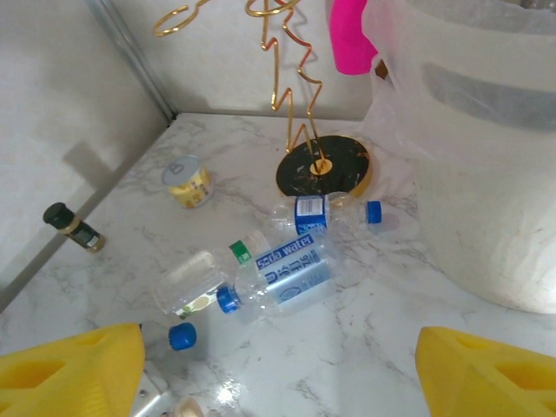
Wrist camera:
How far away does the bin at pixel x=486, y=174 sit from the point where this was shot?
The estimated depth of the bin at pixel x=486, y=174 from the camera is 0.226 m.

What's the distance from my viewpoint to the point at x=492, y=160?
The camera sees the point at x=492, y=160 at a depth of 0.210 m.

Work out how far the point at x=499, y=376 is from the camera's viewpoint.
Along the camera's viewing axis, the point at x=499, y=376 is 0.064 m out.

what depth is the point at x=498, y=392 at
In this image, the depth of the point at x=498, y=392 is roughly 0.061 m.

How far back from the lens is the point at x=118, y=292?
The scene depth at the point at x=118, y=292 is 0.538 m.

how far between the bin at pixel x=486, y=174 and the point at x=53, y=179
The distance separating the bin at pixel x=486, y=174 and the point at x=53, y=179 is roughly 0.760 m.

